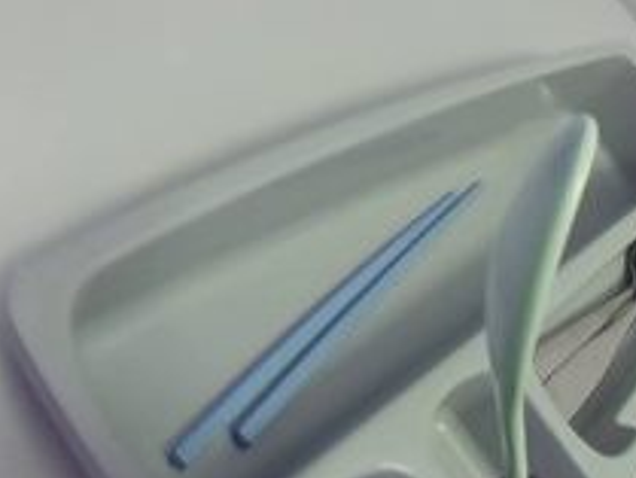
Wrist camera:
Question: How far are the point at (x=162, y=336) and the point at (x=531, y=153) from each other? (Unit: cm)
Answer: ~22.9 centimetres

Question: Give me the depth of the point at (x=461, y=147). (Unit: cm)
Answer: ~31.1 centimetres

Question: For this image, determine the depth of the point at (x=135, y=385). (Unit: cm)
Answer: ~19.9 centimetres

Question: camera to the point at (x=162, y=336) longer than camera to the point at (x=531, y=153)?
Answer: nope

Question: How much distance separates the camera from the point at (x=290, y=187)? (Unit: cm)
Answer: ~22.1 centimetres

